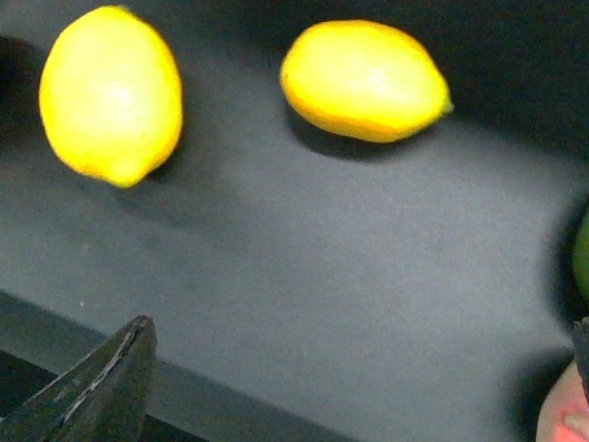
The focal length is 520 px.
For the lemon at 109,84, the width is 6.7 cm.
